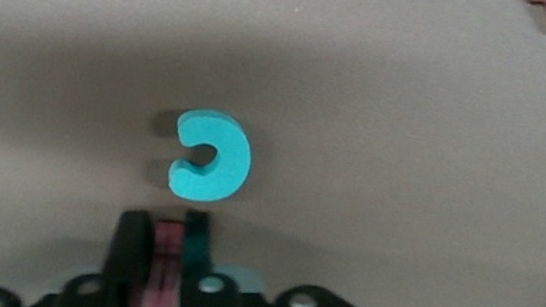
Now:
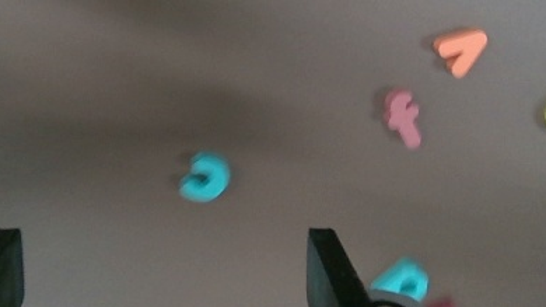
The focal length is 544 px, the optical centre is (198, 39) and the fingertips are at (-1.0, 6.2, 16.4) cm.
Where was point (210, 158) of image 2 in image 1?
[207, 119]
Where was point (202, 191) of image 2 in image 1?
[207, 182]
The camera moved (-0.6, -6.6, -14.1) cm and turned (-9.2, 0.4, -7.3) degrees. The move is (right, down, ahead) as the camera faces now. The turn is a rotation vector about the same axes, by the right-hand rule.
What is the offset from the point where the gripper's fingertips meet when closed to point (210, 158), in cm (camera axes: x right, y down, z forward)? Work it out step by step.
In image 1: (207, 119)
Lens distortion: small
Without the rotation = (207, 119) rotated by (9.2, -0.4, 7.3) degrees = (199, 32)
Parallax in y = 32 − 158 = -126 px
Pixels from centre = 32 − 39 = -7 px
Depth = (focal length × move down − pixels from centre × move ahead) / parallax = (544 × (-6.6) − (-7) × (-14.1)) / (-126) = (-3590.4 − 98.7) / (-126) = -3689.1 / (-126) = 29.3 cm
Right of the camera = (x − centre x) × depth / focal length = (210 − 198) × 29.3 / 544 = 0.6 cm
Down from the camera = (y − centre y) × depth / focal length = (158 − 39) × 29.3 / 544 = 6.4 cm
Offset = (right, down, depth) − fingertips = (0.6, 6.4, 29.3) − (-1.0, 6.2, 16.4) = (1.6, 0.2, 12.9) cm
Is that point where the fingertips would close? no
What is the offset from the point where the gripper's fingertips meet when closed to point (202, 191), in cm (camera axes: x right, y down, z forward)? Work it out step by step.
In image 1: (207, 182)
Lens distortion: small
Without the rotation = (207, 182) rotated by (9.2, -0.4, 7.3) degrees = (191, 92)
Parallax in y = 92 − 191 = -99 px
Pixels from centre = 92 − 39 = 53 px
Depth = (focal length × move down − pixels from centre × move ahead) / parallax = (544 × (-6.6) − 53 × (-14.1)) / (-99) = (-3590.4 − (-747.3)) / (-99) = -2843.1 / (-99) = 28.7 cm
Right of the camera = (x − centre x) × depth / focal length = (202 − 198) × 28.7 / 544 = 0.2 cm
Down from the camera = (y − centre y) × depth / focal length = (191 − 39) × 28.7 / 544 = 8.0 cm
Offset = (right, down, depth) − fingertips = (0.2, 8.0, 28.7) − (-1.0, 6.2, 16.4) = (1.2, 1.8, 12.3) cm
Is that point where the fingertips would close? no
